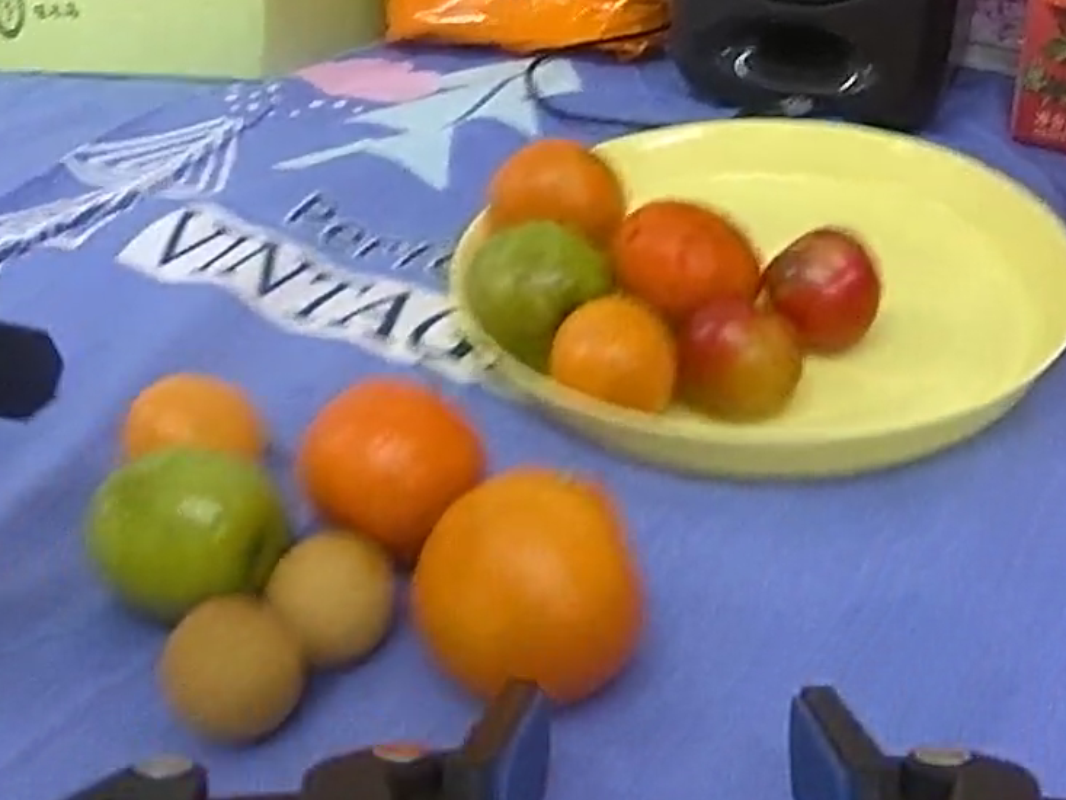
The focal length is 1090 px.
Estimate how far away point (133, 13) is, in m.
0.497
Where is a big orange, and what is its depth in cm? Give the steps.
Location: (530, 582)
Endpoints: (411, 577), (642, 589)
Size in the image = √((642 - 411)² + (589 - 577)²) = 231 px
True size ≈ 4.1 cm
Distance = focal length · true size / size in the image = 1090 · 4.1 / 231 = 19.3 cm
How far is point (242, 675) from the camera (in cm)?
17.5
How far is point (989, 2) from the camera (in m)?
0.506
